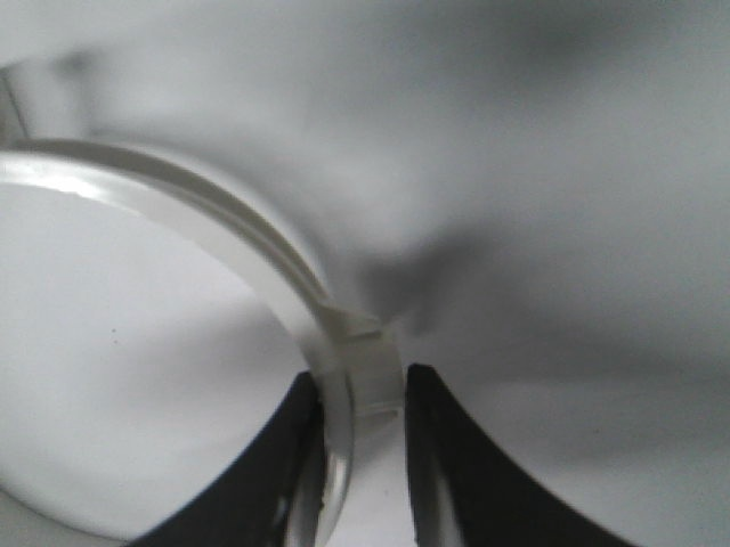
(1) Need the farther of pixel (461, 26) and pixel (132, 373) from the camera.
Solution: pixel (132, 373)
(2) Need the farther of pixel (245, 483) and pixel (438, 299) from the camera.
Solution: pixel (438, 299)
(3) Need the farther of pixel (323, 408) and pixel (192, 343) from the camera.
Solution: pixel (192, 343)
